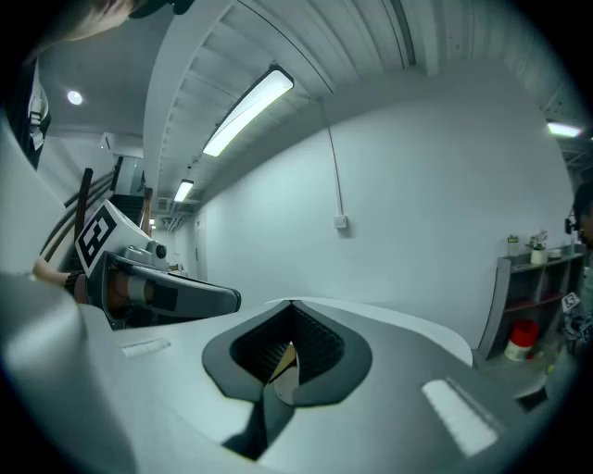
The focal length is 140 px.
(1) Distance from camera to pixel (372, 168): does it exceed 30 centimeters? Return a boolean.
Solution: true
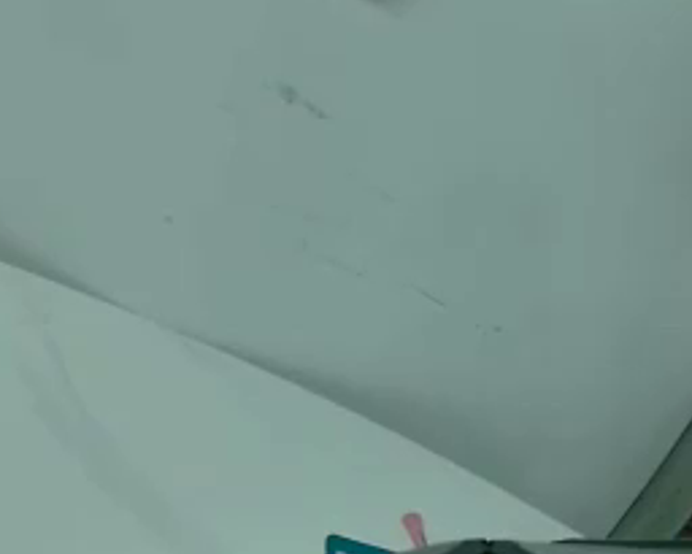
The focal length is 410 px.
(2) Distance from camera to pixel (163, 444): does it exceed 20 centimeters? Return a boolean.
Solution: true
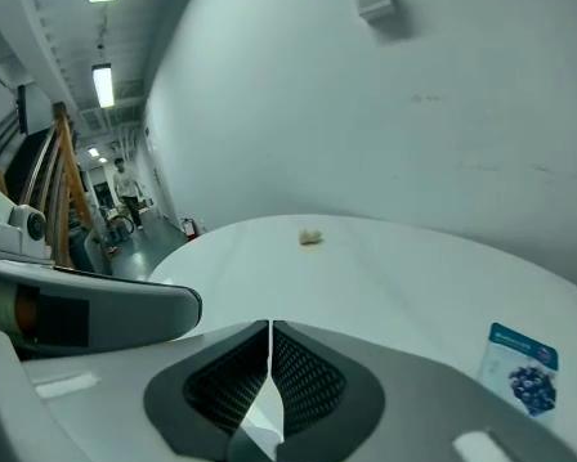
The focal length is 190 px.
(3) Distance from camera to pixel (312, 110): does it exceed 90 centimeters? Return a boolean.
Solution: false
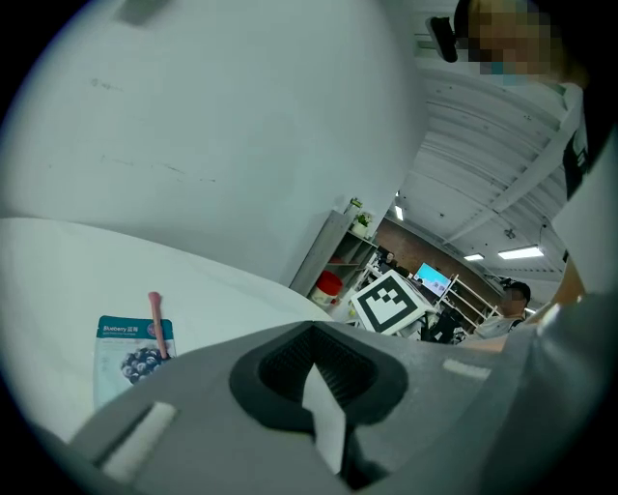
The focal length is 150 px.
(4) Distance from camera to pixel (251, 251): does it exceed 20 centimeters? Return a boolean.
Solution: true
